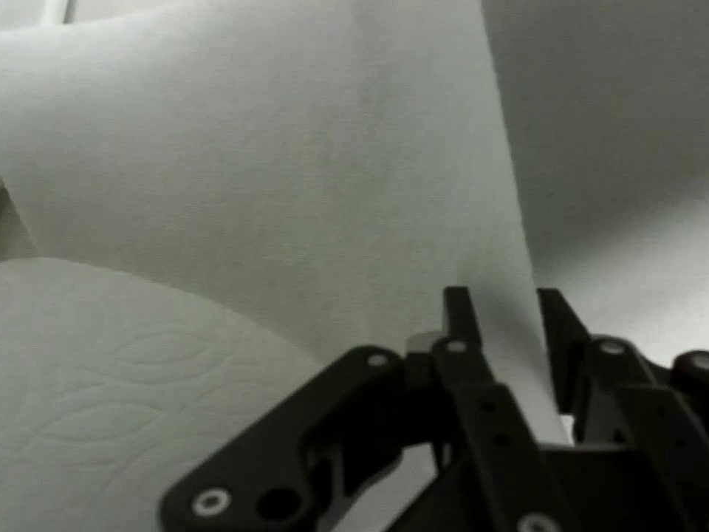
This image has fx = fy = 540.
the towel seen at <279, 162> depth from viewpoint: 18.5 cm
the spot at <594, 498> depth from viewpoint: 8.1 cm
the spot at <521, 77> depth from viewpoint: 15.9 cm
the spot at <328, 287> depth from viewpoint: 19.0 cm
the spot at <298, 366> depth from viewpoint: 16.5 cm
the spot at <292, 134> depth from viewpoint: 18.2 cm
